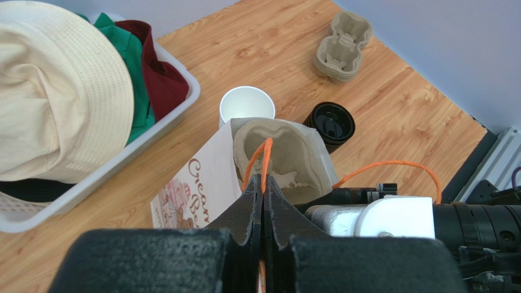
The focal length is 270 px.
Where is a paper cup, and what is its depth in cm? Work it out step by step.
Location: (246, 103)
Endpoints: (219, 109), (271, 99)
Apparent size = sqrt((271 - 219)**2 + (109 - 99)**2) = 53 px
True size ~ 8.6 cm
Distance = focal length * true size / apparent size = 270 * 8.6 / 53 = 43.8 cm
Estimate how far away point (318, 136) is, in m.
0.29
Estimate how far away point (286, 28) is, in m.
0.72
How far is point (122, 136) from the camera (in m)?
0.40
